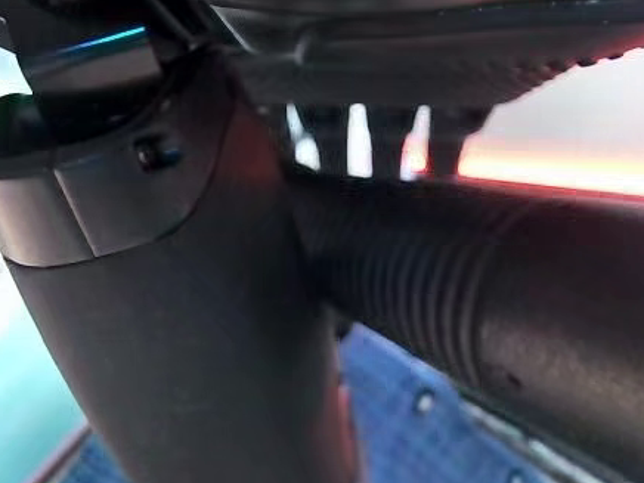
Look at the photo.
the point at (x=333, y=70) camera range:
0.072 m.
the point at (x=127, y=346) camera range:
0.064 m.
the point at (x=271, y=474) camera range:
0.080 m.
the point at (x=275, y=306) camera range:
0.070 m.
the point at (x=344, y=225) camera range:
0.078 m.
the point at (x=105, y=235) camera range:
0.056 m.
